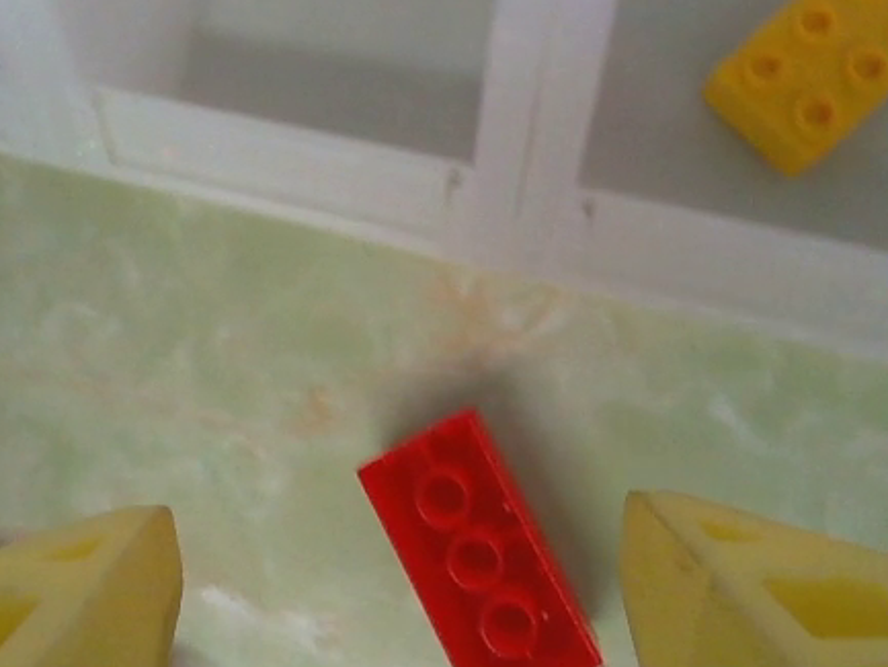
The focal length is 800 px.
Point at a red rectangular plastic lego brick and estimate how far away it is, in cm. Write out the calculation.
Position in the image: (503, 610)
Endpoints: (419, 595), (540, 535)
Apparent size = √((540 - 419)² + (595 - 535)²) = 135 px
True size ≈ 3.3 cm
Distance = focal length × true size / apparent size = 800 × 3.3 / 135 = 19.6 cm
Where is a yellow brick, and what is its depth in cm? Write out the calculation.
Position in the image: (862, 27)
Endpoints: (784, 9), (874, 107)
Apparent size = √((874 - 784)² + (107 - 9)²) = 133 px
True size ≈ 3.1 cm
Distance = focal length × true size / apparent size = 800 × 3.1 / 133 = 18.6 cm
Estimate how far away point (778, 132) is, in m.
0.19
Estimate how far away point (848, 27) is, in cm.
18.8
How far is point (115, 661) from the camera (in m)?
0.07
